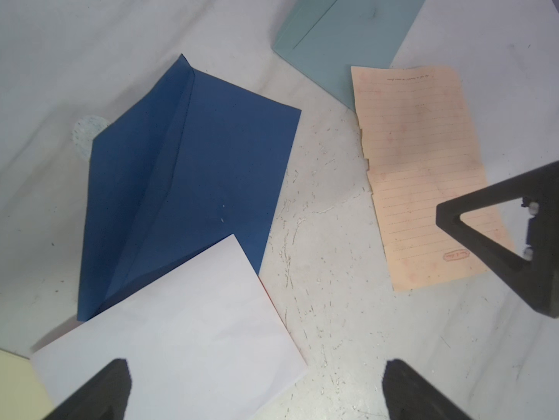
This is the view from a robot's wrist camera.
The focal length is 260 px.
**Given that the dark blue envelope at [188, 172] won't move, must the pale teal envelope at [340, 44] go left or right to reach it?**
Left

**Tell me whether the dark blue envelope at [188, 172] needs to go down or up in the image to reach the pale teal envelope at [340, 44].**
Up

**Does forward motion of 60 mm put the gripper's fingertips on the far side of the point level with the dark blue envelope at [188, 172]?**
No

